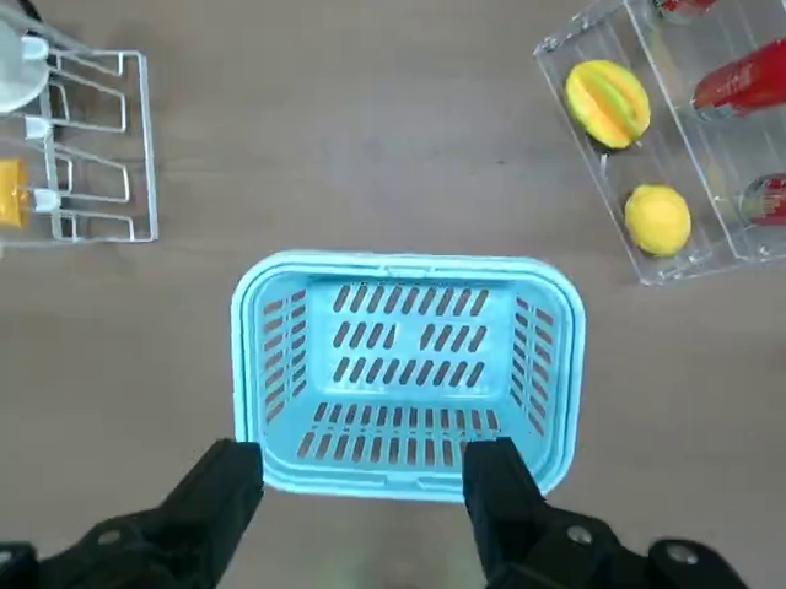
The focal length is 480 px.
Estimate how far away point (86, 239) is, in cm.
61.1
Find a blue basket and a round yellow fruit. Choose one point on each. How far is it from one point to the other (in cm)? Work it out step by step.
Blue basket: pixel (407, 265), depth ≈ 42.4 cm
Round yellow fruit: pixel (658, 220), depth ≈ 51.9 cm
Offset across the image ≈ 28.5 cm
Depth offset = 51.9 - 42.4 = 9.5 cm
Total distance = √(offset across the image² + depth offset²) = √(28.5² + 9.5²) = 30.0 cm
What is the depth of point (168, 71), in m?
0.58
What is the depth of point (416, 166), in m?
0.58
